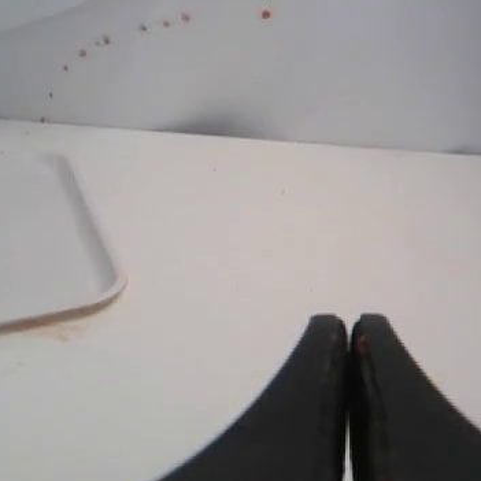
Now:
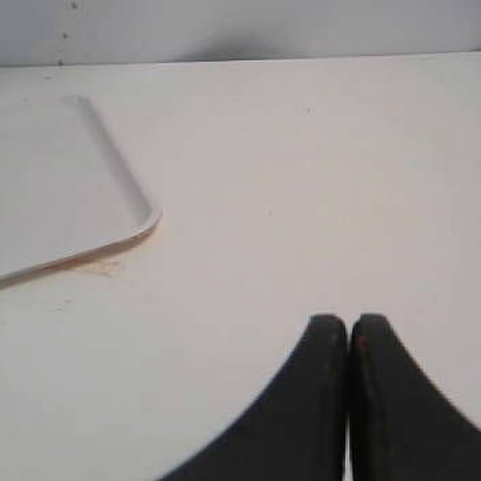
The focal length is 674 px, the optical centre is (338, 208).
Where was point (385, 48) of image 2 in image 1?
[363, 141]
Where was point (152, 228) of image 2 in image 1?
[117, 295]
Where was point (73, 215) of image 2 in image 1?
[37, 275]
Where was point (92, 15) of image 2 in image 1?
[82, 79]
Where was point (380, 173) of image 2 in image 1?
[348, 262]
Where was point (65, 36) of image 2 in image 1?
[52, 95]
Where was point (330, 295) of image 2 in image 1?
hidden
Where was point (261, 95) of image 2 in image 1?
[238, 173]
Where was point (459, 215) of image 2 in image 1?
[422, 312]
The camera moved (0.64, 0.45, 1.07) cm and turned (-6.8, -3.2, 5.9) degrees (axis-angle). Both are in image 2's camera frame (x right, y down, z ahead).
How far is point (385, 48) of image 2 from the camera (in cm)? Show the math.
In image 1: (363, 141)
Lens distortion: small
Without the rotation = (363, 141) rotated by (6.8, 3.2, -5.9) degrees = (390, 54)
Shift in y = 54 - 48 = 6 px, too small to triangulate
Estimated depth ~ 74.0 cm
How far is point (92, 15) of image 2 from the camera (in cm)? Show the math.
In image 1: (82, 79)
Lens distortion: small
Without the rotation = (82, 79) rotated by (6.8, 3.2, -5.9) degrees = (102, 23)
Shift in x = 102 - 92 = 10 px
Pixels from centre = 102 - 338 = -236 px
Depth = (focal length * move right - pixels from centre * move ahead) / shift = (674 * 0.64 - (-236) * 1.07) / 10 = (431.36 - (-252.52)) / 10 = 683.88 / 10 = 68.4 cm
